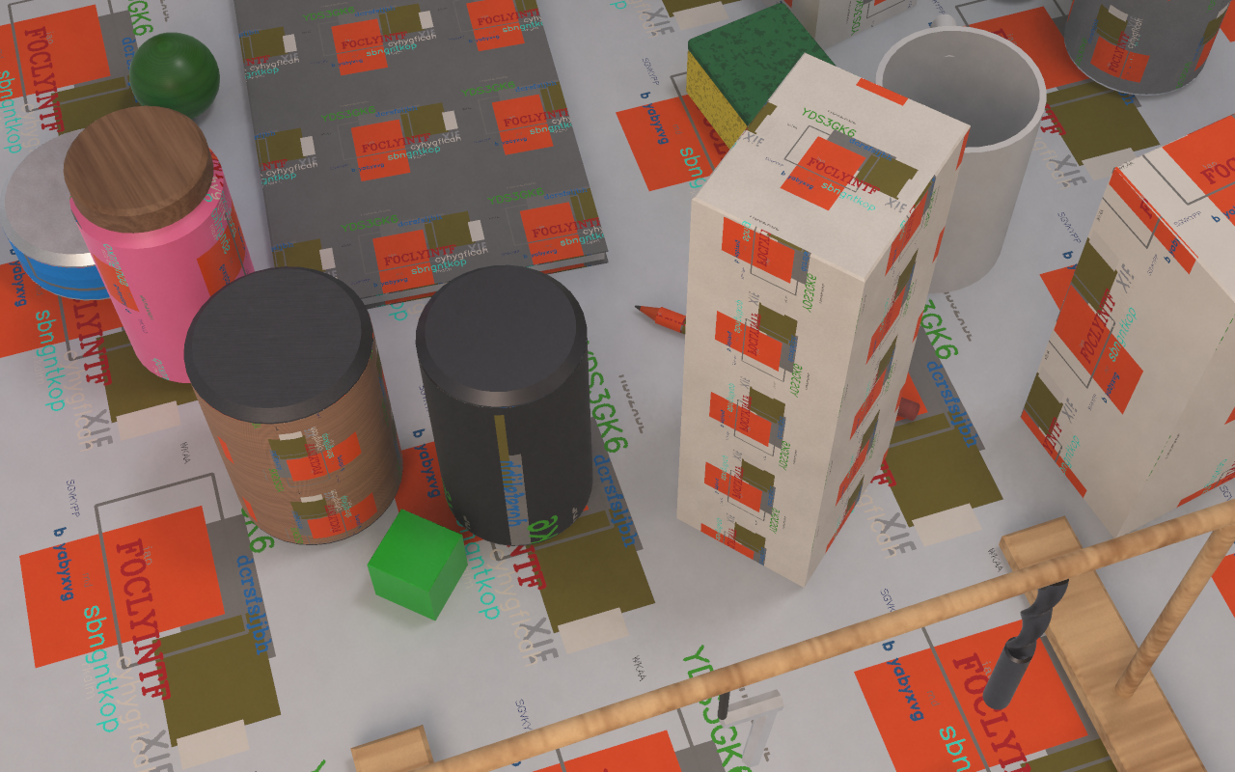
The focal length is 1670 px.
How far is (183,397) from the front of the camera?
0.77 meters

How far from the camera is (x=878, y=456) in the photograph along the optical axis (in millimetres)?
725

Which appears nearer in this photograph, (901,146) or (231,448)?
(901,146)

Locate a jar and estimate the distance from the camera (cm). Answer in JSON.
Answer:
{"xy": [155, 225], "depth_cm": 67.2}

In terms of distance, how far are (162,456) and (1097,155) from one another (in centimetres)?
47.9

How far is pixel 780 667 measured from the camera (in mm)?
513

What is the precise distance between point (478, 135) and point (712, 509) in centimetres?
24.8

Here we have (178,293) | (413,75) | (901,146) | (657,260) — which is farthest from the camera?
(413,75)

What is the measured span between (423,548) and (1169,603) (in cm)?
29.4

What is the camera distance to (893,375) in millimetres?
660

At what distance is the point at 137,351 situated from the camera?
2.492 ft

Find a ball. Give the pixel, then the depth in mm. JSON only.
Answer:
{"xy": [175, 73], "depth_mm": 822}

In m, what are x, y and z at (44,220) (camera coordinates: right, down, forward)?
(-0.267, -0.077, 0.778)

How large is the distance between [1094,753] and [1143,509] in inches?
4.21

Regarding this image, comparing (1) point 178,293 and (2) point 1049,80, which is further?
(2) point 1049,80

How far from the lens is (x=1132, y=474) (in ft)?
2.25

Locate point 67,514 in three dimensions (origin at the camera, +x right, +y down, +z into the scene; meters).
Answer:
(-0.242, 0.057, 0.734)

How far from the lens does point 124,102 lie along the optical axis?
864mm

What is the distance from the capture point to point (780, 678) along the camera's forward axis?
69.0 cm
